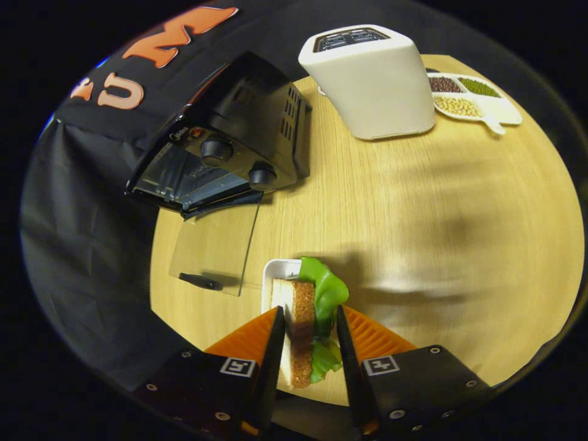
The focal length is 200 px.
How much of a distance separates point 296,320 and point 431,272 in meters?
0.15

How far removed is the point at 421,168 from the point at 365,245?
0.425ft

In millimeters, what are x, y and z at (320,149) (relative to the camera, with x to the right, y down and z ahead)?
(39, -124, 288)

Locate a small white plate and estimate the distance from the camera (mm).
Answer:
[276, 272], 227 mm

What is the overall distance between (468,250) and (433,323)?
0.323 ft

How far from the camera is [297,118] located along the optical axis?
293 millimetres

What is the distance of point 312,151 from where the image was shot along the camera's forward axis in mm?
296

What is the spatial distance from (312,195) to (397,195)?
0.11 metres

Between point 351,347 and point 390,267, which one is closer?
point 351,347

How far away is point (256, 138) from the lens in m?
0.21

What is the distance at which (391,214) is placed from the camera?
21.0cm

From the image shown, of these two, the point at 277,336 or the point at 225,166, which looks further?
the point at 225,166

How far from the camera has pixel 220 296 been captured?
32.8cm

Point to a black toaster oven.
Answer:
[229, 144]

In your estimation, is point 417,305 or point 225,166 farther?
point 225,166

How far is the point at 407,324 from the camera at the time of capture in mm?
166

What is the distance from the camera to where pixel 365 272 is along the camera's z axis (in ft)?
0.69

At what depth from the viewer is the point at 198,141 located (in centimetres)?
18.5

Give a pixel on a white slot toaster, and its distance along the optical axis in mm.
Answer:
(370, 82), 147 mm

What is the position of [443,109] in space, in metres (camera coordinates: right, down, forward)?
(0.208, -0.188, 0.182)

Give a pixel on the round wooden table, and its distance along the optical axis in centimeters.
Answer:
(431,245), 17.6 centimeters
